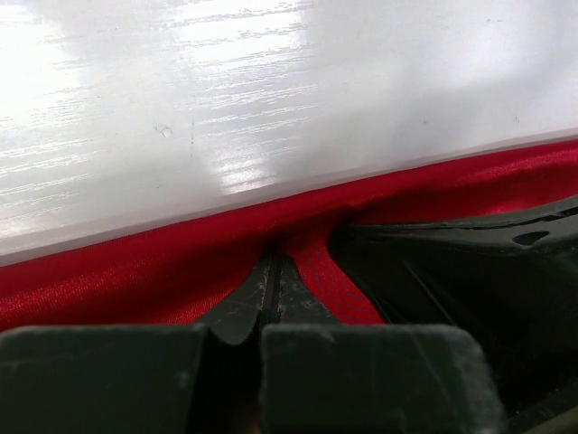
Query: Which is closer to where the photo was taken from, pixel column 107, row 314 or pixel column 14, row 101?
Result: Measured from the camera, the closer of pixel column 107, row 314 and pixel column 14, row 101 is pixel column 14, row 101.
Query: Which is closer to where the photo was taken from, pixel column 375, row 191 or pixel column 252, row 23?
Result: Measured from the camera, the closer of pixel column 375, row 191 and pixel column 252, row 23 is pixel column 252, row 23.
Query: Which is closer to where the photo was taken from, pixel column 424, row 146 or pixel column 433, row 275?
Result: Measured from the camera, the closer of pixel column 424, row 146 and pixel column 433, row 275 is pixel column 433, row 275.
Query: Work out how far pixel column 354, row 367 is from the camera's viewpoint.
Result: The depth at pixel column 354, row 367 is 31 mm.
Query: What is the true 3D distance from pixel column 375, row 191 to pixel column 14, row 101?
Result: Straight-line distance, pixel column 375, row 191 to pixel column 14, row 101: 127 mm.
